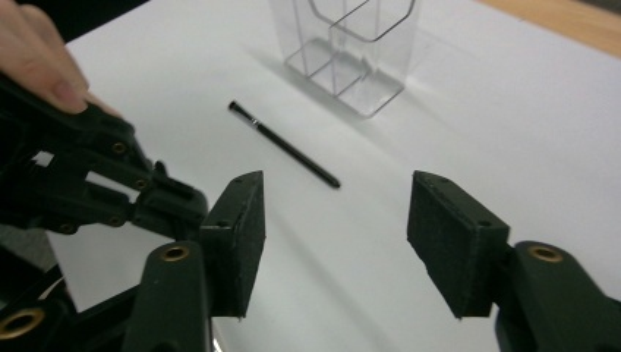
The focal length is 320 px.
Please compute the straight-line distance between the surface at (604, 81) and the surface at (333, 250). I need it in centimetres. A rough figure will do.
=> 29 centimetres
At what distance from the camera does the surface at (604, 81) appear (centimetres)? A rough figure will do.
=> 29 centimetres
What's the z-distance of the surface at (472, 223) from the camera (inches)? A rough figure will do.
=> 3 inches
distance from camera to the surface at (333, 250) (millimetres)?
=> 242 millimetres
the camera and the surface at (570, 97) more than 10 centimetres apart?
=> yes
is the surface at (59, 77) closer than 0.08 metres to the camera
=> no
